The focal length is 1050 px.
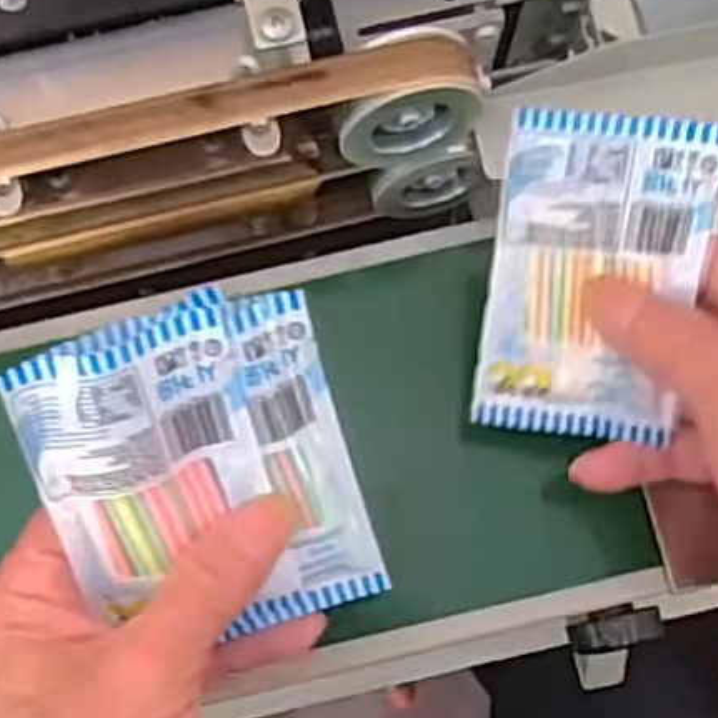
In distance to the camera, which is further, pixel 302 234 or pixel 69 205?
pixel 302 234

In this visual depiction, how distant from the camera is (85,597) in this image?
1.000 feet

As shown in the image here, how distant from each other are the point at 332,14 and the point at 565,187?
9.3 cm

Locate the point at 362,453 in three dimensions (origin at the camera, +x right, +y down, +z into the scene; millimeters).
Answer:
(1, 45, 490)

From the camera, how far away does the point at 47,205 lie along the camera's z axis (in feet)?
1.150

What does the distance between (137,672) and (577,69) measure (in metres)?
0.253

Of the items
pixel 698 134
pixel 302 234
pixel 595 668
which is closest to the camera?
pixel 698 134

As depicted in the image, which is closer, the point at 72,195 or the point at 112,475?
the point at 112,475

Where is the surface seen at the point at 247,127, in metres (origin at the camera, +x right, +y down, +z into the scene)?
(-0.035, -0.070, 0.328)

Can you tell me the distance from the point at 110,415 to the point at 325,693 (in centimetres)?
28.5

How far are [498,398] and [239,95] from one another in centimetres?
13.2

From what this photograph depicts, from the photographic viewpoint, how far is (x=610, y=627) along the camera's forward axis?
0.415 meters

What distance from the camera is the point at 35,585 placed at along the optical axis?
11.52 inches

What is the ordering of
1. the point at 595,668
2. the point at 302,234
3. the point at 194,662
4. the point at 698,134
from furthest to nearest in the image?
the point at 595,668
the point at 302,234
the point at 698,134
the point at 194,662

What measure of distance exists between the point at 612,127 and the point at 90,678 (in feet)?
0.746

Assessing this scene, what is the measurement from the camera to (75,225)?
0.364 meters

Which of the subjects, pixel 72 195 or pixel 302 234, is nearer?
pixel 72 195

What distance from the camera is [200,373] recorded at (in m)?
0.291

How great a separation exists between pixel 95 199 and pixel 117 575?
130 millimetres

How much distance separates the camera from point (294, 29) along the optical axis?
0.308 meters

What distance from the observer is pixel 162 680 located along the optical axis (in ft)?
0.885

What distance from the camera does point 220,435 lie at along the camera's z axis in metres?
0.300

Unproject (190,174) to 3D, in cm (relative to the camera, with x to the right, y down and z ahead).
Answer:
(-5.8, -6.3, 36.3)
